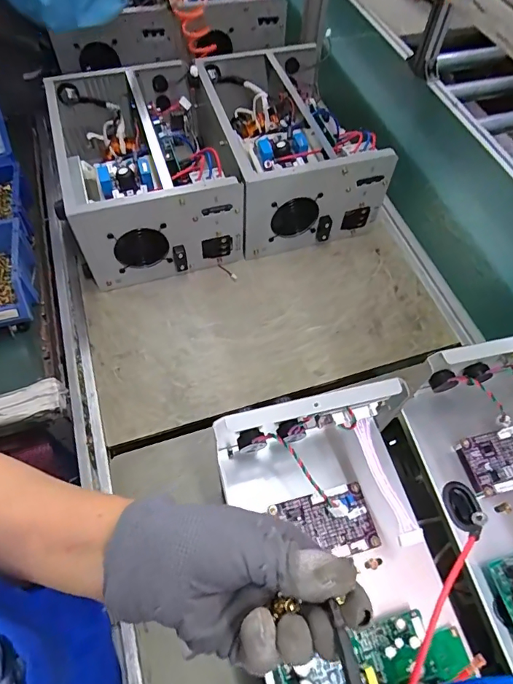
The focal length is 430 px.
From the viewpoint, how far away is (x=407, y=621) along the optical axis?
1.196 feet

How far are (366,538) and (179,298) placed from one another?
508 millimetres

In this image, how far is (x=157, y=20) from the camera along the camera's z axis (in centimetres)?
92.4

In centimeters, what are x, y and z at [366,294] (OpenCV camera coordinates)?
(20.0, -8.7, 78.3)

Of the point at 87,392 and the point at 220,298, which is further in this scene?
the point at 220,298

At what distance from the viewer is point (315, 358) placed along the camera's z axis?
2.305 feet

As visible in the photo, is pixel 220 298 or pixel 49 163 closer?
pixel 220 298

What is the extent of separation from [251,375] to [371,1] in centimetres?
136.1

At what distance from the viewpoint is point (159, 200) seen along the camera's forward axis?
25.12 inches

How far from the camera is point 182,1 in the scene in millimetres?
922

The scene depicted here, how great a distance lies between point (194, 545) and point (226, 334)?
516 millimetres

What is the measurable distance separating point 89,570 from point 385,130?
3.649 feet

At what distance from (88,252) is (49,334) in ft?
0.489

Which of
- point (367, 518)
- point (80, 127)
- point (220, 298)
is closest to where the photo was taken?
point (367, 518)

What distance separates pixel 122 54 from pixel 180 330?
2.330 ft

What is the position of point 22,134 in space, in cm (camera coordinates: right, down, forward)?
(-54.6, -48.5, 100.3)

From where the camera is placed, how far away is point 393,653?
340 millimetres

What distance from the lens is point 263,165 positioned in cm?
70.9

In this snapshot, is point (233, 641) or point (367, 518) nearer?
point (233, 641)

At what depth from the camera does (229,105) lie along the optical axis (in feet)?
2.929

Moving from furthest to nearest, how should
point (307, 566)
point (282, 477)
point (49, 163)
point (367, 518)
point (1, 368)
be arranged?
point (49, 163) → point (1, 368) → point (282, 477) → point (367, 518) → point (307, 566)

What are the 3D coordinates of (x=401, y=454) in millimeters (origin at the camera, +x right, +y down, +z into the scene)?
(211, 164, 624)

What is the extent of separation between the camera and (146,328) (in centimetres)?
72.8
